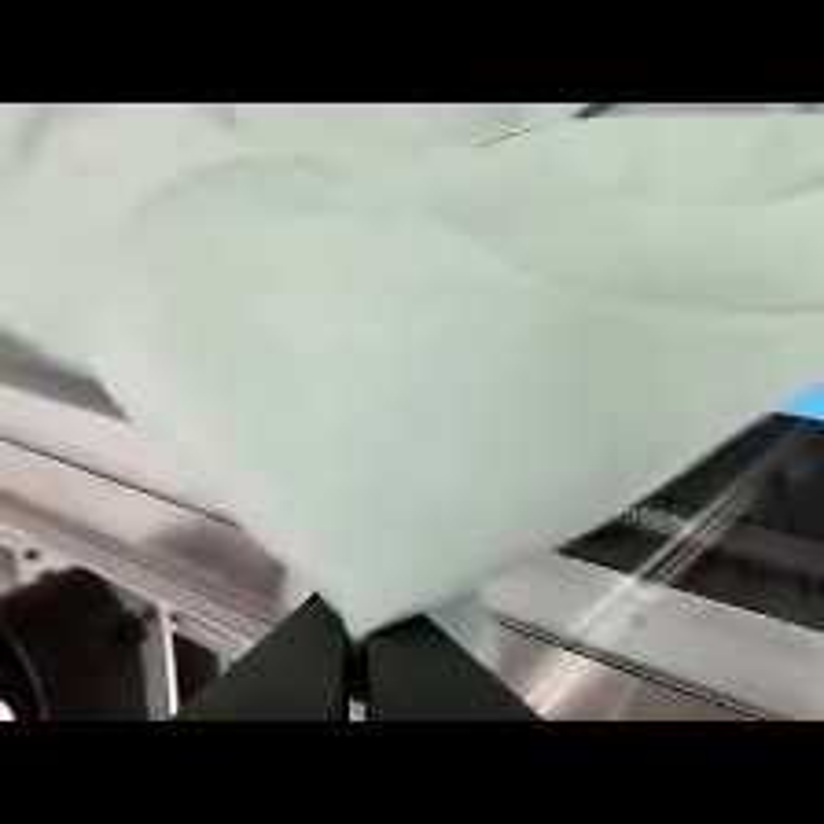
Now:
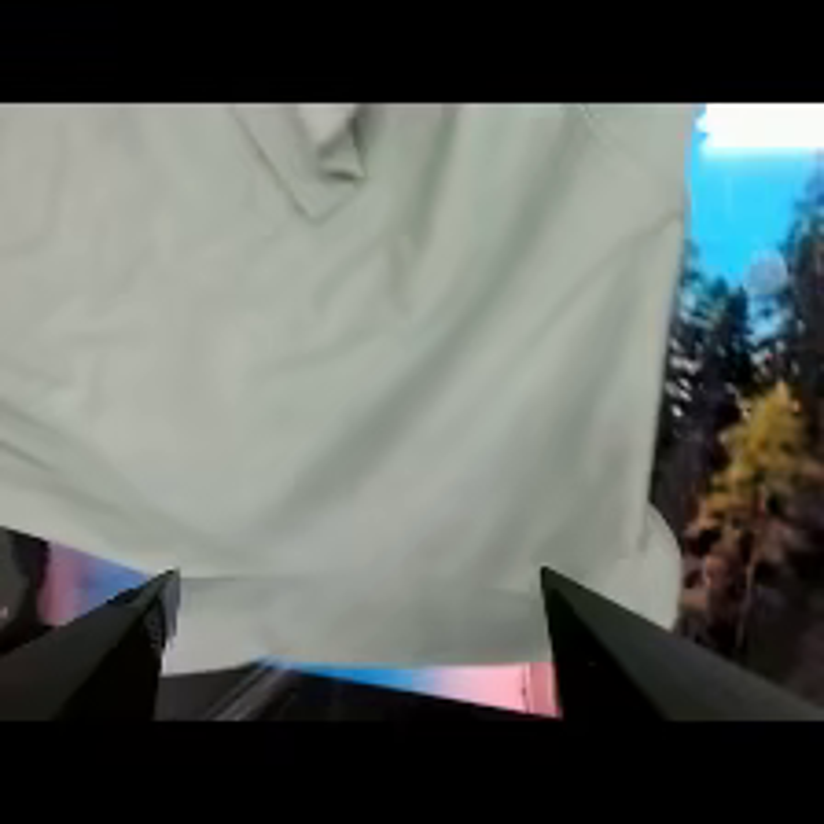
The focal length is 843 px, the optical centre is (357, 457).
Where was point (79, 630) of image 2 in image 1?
on the gripper
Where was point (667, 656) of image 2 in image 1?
on the gripper
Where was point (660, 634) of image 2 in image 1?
on the gripper
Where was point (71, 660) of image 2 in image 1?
on the gripper
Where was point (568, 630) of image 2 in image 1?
on the gripper
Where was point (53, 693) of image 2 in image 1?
on the gripper
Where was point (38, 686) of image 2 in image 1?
on the gripper
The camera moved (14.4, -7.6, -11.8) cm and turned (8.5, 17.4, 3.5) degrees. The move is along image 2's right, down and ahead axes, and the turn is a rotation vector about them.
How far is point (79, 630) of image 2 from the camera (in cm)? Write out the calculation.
Same point in image 1: it moves with the camera, so can't triangulate
Estimated depth ~ 15.9 cm
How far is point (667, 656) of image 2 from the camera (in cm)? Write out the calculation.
Same point in image 1: it moves with the camera, so can't triangulate
Estimated depth ~ 14.6 cm
